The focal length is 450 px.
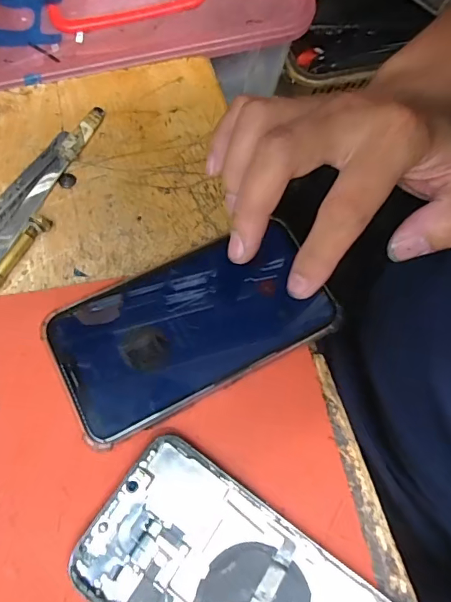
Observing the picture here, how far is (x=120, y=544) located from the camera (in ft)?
0.704

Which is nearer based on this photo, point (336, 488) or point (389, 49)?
point (336, 488)

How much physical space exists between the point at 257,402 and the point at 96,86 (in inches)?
9.28

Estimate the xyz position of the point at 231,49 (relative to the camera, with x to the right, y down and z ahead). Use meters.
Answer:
(0.004, -0.212, 0.373)

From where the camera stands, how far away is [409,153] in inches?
8.10

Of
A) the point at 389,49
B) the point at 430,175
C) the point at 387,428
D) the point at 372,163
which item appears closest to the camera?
the point at 372,163

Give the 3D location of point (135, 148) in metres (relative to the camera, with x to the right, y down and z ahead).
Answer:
(-0.060, -0.101, 0.292)

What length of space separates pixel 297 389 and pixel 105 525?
0.382 ft

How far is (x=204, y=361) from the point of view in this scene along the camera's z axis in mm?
242

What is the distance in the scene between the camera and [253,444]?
238 millimetres

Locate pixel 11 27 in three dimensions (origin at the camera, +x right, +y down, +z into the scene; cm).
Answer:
(-17.9, -22.8, 35.2)

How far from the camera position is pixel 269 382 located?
25.3 centimetres

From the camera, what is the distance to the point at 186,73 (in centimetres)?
31.4

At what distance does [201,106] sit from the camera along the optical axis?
30.6 cm

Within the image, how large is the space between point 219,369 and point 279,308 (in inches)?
1.88

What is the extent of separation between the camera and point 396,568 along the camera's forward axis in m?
0.235

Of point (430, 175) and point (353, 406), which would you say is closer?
point (430, 175)

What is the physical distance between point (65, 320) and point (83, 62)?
0.763ft

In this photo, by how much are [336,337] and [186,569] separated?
0.788 ft

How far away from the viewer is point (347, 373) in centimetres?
39.7

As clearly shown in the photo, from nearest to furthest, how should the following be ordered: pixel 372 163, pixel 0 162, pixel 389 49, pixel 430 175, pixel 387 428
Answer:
pixel 372 163 → pixel 430 175 → pixel 0 162 → pixel 387 428 → pixel 389 49

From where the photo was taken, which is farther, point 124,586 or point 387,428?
point 387,428

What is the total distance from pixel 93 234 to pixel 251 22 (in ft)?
0.802
